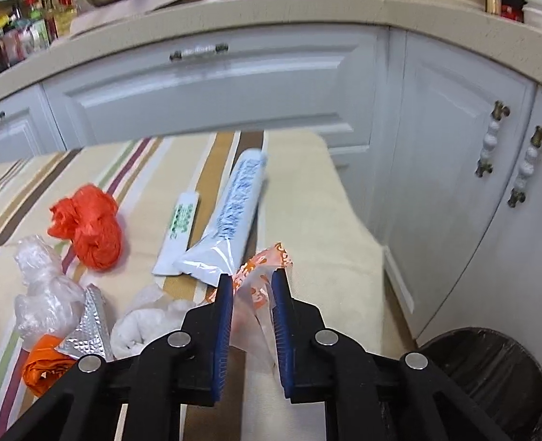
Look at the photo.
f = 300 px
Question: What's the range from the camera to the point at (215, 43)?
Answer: 500 mm.

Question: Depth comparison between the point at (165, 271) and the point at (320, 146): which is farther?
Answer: The point at (320, 146).

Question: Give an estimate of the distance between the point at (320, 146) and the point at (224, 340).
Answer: 280 mm.

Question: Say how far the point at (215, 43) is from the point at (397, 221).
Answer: 594 mm.

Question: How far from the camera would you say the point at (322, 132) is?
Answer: 683 mm.

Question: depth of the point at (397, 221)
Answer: 709 mm.

